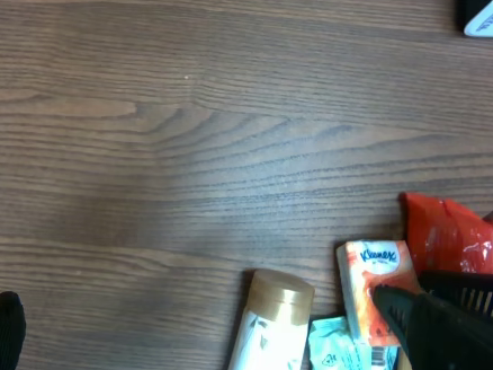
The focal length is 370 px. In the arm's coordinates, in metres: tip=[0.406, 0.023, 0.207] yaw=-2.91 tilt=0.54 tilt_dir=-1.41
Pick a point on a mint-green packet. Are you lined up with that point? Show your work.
Mint-green packet: at (350, 364)
Where the gripper would land: (197, 246)
Error right in the picture ≈ 0.119 m
Error up in the picture ≈ -0.088 m
Picture right, in the arm's axes = (cos(yaw), sin(yaw)) = (cos(-2.91), sin(-2.91)) = (-0.973, -0.230)
Picture up, in the arm's axes = (-sin(yaw), cos(yaw)) = (0.230, -0.973)
Move = error right × picture right + error up × picture up = 0.119 × (-0.973, -0.230) + (-0.088) × (0.230, -0.973) = (-0.136, 0.058) m
Target = tip + move = (0.406, 0.023) + (-0.136, 0.058) = (0.270, 0.081) m
Distance to move = √((-0.136)² + 0.058²) = 0.148 m
Lined up (within 0.02 m)? 0.148 ≥ 0.02, so no
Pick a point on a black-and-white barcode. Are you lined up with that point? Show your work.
Black-and-white barcode: at (378, 351)
Where the gripper would land: (197, 246)
Error right in the picture ≈ 0.143 m
Error up in the picture ≈ -0.079 m
Picture right, in the arm's axes = (cos(yaw), sin(yaw)) = (cos(-2.91), sin(-2.91)) = (-0.973, -0.230)
Picture up, in the arm's axes = (-sin(yaw), cos(yaw)) = (0.230, -0.973)
Move = error right × picture right + error up × picture up = 0.143 × (-0.973, -0.230) + (-0.079) × (0.230, -0.973) = (-0.157, 0.044) m
Target = tip + move = (0.406, 0.023) + (-0.157, 0.044) = (0.249, 0.067) m
Distance to move = √((-0.157)² + 0.044²) = 0.163 m
Lined up (within 0.02 m)? 0.163 ≥ 0.02, so no
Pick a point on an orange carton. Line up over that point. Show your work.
Orange carton: at (375, 262)
Where the gripper would land: (197, 246)
Error right in the picture ≈ 0.138 m
Error up in the picture ≈ -0.009 m
Picture right, in the arm's axes = (cos(yaw), sin(yaw)) = (cos(-2.91), sin(-2.91)) = (-0.973, -0.230)
Picture up, in the arm's axes = (-sin(yaw), cos(yaw)) = (0.230, -0.973)
Move = error right × picture right + error up × picture up = 0.138 × (-0.973, -0.230) + (-0.009) × (0.230, -0.973) = (-0.136, -0.023) m
Target = tip + move = (0.406, 0.023) + (-0.136, -0.023) = (0.270, 0.000) m
Distance to move = √((-0.136)² + (-0.023)²) = 0.138 m
Lined up before moving (within 0.02 m)? 0.138 ≥ 0.02, so no
